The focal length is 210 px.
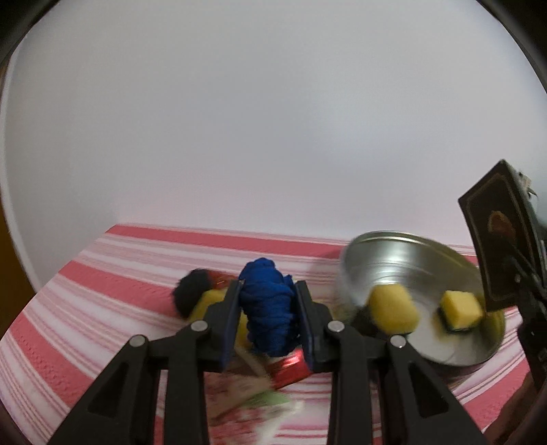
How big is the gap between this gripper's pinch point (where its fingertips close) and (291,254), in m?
0.23

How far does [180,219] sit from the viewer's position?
0.44m

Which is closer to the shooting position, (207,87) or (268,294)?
(268,294)

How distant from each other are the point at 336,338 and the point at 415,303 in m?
0.27

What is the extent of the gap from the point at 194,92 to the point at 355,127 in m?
0.32

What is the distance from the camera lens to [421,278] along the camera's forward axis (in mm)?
279

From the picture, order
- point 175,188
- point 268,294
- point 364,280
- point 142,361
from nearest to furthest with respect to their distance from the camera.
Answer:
point 142,361
point 268,294
point 364,280
point 175,188

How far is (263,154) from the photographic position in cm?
37.7

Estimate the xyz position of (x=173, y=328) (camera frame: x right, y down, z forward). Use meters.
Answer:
(-0.105, 0.104, 0.194)

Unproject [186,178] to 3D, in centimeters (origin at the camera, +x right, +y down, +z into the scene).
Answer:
(-17.3, -11.3, 40.0)

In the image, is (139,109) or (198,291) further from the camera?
(139,109)

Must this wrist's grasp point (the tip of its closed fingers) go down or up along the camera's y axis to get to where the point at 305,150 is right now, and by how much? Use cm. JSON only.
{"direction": "up", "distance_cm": 19.0}

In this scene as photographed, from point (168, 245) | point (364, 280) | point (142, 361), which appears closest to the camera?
point (142, 361)

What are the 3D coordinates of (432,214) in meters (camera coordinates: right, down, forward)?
(0.419, -0.047, 0.419)

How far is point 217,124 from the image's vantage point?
0.35m

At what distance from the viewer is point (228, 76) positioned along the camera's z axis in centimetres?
30.2

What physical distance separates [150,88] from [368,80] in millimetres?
437

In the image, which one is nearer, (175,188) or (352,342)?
(352,342)

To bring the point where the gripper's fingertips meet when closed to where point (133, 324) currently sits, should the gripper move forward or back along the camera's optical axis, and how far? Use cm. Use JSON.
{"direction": "forward", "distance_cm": 5.6}

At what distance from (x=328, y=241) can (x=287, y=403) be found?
1.069 ft

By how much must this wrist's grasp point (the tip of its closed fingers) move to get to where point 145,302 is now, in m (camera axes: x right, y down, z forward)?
(-0.158, 0.053, 0.091)

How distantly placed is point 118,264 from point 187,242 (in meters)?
0.14

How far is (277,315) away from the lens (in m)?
0.10

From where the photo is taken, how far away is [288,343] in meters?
0.10

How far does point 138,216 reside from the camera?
44.0cm

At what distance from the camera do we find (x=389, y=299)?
193 millimetres

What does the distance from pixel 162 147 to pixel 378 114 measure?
44.1 centimetres
